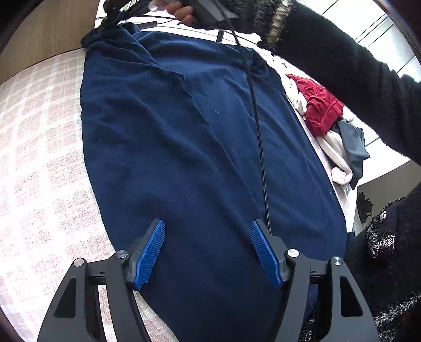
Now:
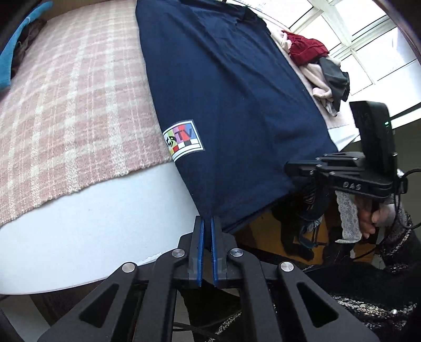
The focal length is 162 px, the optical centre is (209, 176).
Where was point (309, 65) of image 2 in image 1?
[328, 135]
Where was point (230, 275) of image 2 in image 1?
on the gripper
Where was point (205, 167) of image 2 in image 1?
out of view
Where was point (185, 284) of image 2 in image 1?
on the gripper
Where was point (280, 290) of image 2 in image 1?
on the gripper
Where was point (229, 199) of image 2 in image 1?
out of view
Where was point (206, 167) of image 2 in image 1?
out of view
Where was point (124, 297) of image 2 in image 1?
on the gripper
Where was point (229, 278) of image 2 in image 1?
on the gripper
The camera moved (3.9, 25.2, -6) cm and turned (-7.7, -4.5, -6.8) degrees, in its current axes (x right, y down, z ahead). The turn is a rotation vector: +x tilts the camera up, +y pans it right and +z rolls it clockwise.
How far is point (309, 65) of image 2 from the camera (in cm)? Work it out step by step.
In image 1: (328, 135)
Lens distortion: too large to triangulate
Depth by eye ≈ 35.8 cm
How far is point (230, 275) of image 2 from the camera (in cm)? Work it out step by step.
In image 1: it moves with the camera, so can't triangulate
Depth by eye ≈ 6.6 cm
